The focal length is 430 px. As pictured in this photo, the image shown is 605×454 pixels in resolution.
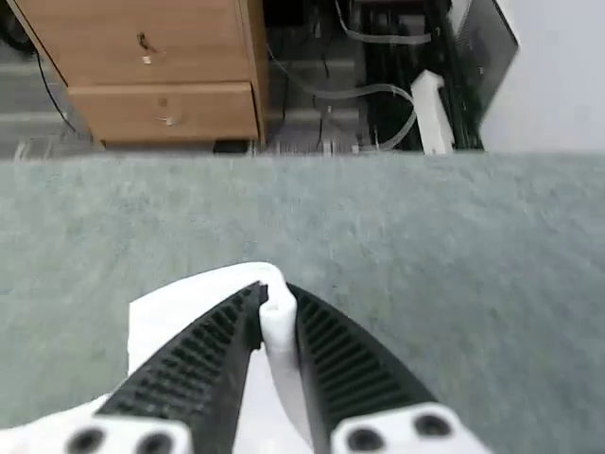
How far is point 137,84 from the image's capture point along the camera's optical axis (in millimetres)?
1087

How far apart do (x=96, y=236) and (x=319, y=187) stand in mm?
177

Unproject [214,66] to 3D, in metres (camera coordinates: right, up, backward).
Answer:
(-0.201, 0.372, -1.039)

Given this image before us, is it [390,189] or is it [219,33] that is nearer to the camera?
[390,189]

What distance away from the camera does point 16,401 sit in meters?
0.286

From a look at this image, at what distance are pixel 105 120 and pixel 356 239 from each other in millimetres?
1078

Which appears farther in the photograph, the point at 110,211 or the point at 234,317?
the point at 110,211

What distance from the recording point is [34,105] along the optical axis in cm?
141.4

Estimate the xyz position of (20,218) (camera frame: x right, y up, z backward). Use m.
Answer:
(-0.225, 0.002, -0.350)

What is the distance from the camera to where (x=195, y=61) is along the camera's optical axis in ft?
3.361

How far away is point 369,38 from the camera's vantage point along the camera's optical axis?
1.389 meters

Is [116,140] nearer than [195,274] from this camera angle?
No

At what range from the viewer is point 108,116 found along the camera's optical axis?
3.831ft

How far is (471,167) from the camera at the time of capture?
0.321 m

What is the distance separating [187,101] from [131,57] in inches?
6.55

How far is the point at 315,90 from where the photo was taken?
1364 millimetres

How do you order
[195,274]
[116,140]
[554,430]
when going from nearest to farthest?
[554,430]
[195,274]
[116,140]

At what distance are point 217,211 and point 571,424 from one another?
0.266 metres

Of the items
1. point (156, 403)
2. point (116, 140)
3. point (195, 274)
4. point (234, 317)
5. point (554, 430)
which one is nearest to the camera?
point (156, 403)

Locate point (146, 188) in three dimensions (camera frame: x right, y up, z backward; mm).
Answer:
(-122, 26, -349)

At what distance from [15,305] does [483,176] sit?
1.169 ft

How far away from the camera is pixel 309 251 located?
308 mm

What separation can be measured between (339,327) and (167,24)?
0.998 m
